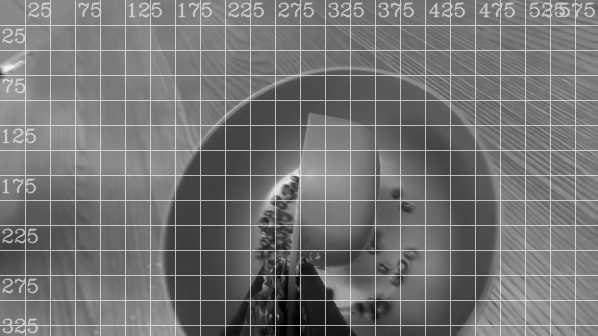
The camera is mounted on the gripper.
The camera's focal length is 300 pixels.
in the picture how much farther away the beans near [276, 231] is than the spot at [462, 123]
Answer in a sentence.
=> The gap is 78 mm.
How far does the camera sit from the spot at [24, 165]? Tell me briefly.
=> 475 mm.
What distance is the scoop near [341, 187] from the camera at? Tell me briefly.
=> 104 mm from the camera.
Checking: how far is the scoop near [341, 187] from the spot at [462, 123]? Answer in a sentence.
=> My estimate is 69 mm.
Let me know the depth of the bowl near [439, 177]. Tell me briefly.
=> Close to 167 mm.
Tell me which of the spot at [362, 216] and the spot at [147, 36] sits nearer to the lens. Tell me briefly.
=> Going with the spot at [362, 216].
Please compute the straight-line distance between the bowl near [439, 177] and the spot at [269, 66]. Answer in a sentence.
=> My estimate is 268 mm.
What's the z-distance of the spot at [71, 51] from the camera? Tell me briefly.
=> Looks like 645 mm.
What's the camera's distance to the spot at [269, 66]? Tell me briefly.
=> Estimated at 373 mm.
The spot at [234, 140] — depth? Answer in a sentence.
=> I'd say 209 mm.
